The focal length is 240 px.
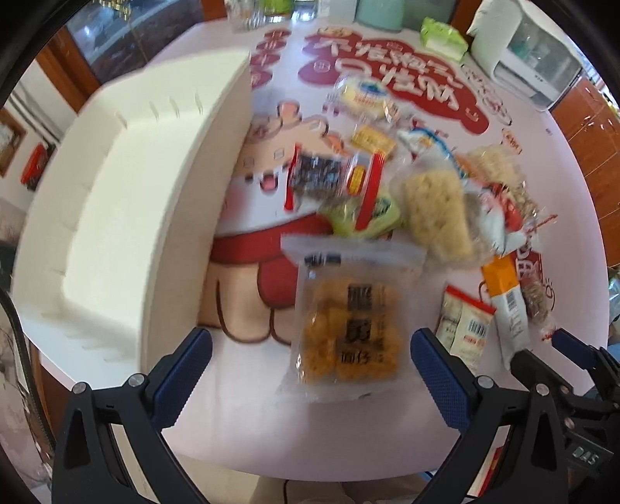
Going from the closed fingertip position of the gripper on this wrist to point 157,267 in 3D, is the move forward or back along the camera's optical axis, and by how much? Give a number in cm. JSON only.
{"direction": "back", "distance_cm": 2.2}

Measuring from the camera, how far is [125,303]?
0.18 meters

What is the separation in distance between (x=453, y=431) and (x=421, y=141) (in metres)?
0.30

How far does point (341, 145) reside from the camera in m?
0.22

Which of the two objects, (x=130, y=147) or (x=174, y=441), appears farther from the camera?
(x=130, y=147)

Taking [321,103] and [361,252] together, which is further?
[321,103]

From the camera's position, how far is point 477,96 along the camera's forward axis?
276 millimetres

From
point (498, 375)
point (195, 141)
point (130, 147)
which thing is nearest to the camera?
point (195, 141)

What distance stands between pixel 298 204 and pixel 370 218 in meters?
0.06

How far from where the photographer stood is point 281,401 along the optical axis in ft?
0.55

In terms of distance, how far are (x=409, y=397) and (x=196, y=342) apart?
0.576ft

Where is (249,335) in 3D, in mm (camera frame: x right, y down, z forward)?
(-47, 57, 180)

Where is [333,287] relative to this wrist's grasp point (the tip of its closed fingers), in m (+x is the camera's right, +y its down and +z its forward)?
(0.015, -0.019, 0.016)

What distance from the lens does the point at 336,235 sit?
0.20 metres

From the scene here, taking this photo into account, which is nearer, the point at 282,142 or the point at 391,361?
the point at 391,361

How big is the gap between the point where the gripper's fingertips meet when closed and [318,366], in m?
0.03

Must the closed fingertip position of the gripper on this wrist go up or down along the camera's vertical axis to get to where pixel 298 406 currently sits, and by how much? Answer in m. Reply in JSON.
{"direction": "down", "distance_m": 0.080}

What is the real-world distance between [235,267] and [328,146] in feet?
0.49

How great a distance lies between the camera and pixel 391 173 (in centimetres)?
21.8

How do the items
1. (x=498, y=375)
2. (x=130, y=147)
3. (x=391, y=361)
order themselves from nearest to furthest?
(x=391, y=361) < (x=498, y=375) < (x=130, y=147)

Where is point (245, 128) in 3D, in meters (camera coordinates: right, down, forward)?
(-0.065, -0.139, 0.213)

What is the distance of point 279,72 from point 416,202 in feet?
0.89

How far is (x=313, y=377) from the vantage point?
5.61 inches

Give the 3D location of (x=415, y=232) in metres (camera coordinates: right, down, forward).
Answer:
(0.090, -0.026, 0.185)

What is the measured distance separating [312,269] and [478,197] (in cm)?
14.3

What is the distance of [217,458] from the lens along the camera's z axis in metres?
0.15

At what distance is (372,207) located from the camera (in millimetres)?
184
